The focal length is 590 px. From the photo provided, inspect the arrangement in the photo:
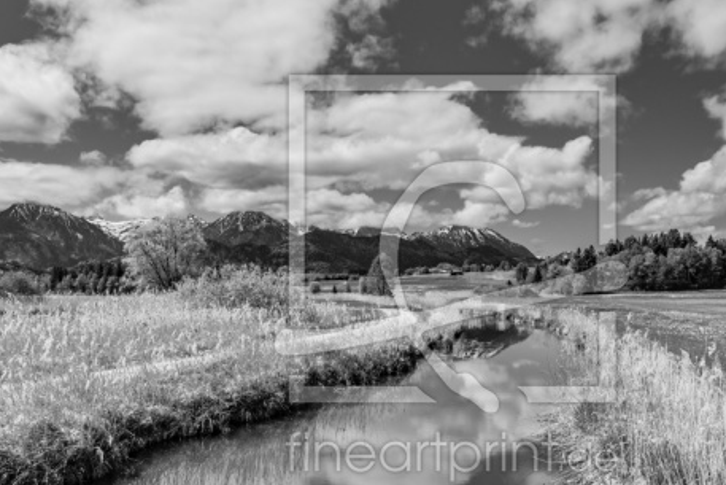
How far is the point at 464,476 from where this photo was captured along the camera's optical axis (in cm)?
1185

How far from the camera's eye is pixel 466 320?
47567 millimetres

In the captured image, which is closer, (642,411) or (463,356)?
(642,411)

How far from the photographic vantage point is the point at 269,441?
48.7ft

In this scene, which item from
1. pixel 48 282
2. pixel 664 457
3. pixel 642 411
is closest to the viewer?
pixel 664 457

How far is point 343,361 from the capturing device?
21413 millimetres

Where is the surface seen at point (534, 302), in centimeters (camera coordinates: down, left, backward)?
(742, -2075, -6779)

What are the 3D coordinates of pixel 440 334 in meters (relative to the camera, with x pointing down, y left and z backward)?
(5.76, -4.90, -35.35)

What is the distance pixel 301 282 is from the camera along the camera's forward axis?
42.6 m

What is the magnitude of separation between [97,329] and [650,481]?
17.1 metres

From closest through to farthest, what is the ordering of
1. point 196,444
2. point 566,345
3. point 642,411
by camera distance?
point 642,411 < point 196,444 < point 566,345

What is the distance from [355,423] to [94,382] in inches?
261

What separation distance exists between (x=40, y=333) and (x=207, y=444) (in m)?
6.35

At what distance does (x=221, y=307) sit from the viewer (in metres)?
31.8

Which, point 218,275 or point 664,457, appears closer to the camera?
point 664,457

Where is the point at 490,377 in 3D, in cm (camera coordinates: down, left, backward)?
(555, -522, -2302)

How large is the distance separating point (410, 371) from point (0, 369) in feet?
48.9

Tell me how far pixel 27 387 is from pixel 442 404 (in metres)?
11.2

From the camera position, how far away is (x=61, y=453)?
11.3m

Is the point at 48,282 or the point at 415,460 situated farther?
the point at 48,282

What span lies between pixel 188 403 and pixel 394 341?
13598 mm

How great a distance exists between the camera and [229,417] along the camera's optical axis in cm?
1574

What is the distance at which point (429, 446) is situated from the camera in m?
14.2
